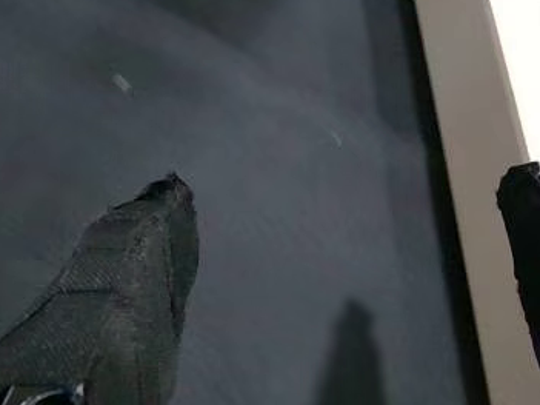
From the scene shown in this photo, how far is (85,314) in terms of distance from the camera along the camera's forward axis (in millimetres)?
69

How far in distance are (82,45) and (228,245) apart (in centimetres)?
6.3

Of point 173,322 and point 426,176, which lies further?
point 426,176

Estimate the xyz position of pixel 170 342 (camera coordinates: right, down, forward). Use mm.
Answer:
(-14, 19, 90)

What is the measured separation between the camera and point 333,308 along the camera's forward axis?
155 millimetres

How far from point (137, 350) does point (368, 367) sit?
0.289 feet

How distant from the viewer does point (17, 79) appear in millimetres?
147

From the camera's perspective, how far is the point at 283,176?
0.539ft

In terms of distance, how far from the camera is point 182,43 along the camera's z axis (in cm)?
17.0

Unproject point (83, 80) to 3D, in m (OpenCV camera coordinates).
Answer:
(-0.046, -0.030, 0.154)

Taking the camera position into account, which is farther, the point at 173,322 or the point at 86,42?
the point at 86,42

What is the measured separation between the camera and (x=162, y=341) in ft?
0.283

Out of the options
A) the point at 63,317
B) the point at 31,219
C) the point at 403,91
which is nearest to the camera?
the point at 63,317

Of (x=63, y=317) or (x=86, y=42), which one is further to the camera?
(x=86, y=42)

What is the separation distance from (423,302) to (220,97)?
0.075 metres

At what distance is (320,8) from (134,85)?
0.068 metres

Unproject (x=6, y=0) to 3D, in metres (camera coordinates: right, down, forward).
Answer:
(-0.066, -0.051, 0.155)

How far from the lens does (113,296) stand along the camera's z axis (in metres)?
0.072

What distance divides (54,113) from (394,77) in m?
0.101

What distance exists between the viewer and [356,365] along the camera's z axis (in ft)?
0.496

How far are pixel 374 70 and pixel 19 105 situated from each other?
0.102 metres

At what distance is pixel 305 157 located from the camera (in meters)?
0.169

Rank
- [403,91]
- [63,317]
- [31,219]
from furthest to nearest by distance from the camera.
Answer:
[403,91] → [31,219] → [63,317]
